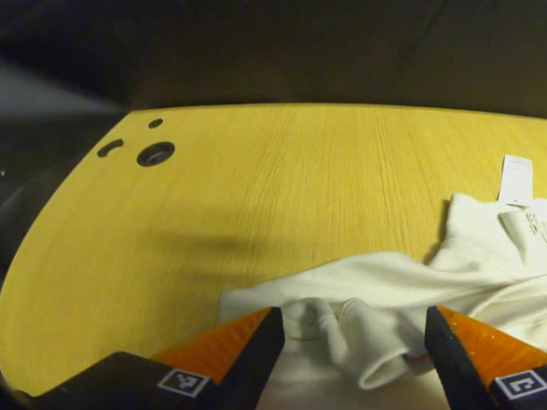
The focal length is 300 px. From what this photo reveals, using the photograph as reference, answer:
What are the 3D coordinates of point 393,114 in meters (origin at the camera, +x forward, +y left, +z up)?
(0.374, -0.164, 0.145)

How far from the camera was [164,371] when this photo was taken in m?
0.080

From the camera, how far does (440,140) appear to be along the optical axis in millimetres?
321

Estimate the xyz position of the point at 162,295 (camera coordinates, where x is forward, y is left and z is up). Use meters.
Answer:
(0.229, 0.097, -0.085)

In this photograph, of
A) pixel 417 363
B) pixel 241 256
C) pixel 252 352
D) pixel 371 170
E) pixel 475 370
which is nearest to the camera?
pixel 475 370

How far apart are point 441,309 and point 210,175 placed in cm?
27.4

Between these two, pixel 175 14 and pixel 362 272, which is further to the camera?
pixel 175 14

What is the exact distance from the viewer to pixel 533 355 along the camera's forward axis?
0.064 m

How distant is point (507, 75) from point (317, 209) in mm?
336

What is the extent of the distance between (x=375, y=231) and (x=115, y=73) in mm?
459

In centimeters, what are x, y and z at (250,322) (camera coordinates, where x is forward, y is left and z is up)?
(13.3, 1.4, -6.3)

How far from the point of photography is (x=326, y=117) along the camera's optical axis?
0.386m

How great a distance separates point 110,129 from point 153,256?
0.328m

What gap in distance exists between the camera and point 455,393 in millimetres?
74

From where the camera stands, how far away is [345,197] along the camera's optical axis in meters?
0.278

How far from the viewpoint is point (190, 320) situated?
0.693ft

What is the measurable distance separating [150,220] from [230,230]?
0.093 meters

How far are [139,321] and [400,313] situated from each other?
20.0 cm

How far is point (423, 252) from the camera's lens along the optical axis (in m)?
0.221

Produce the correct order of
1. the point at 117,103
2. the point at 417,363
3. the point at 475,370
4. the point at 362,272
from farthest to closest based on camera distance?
the point at 117,103, the point at 362,272, the point at 417,363, the point at 475,370

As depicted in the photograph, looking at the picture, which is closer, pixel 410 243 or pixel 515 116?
pixel 410 243

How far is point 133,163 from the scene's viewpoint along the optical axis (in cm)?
37.1

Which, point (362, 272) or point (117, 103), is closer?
point (362, 272)
